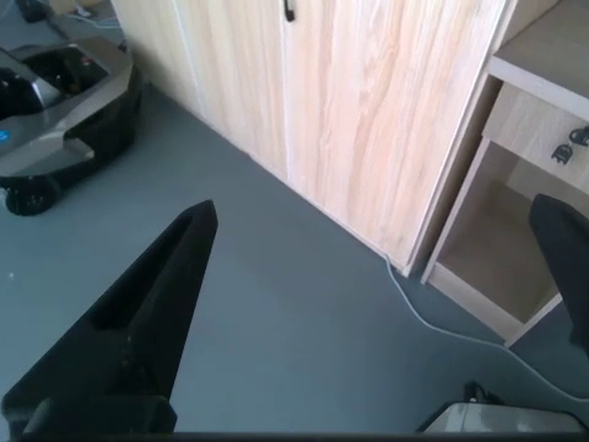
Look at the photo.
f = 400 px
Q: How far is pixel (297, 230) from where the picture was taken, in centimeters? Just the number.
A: 120.4
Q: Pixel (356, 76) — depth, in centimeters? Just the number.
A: 75.9
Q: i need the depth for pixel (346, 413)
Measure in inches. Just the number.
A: 35.3
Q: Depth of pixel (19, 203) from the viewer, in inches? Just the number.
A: 46.4
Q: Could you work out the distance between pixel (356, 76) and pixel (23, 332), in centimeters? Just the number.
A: 96.7
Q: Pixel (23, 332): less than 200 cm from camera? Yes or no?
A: Yes
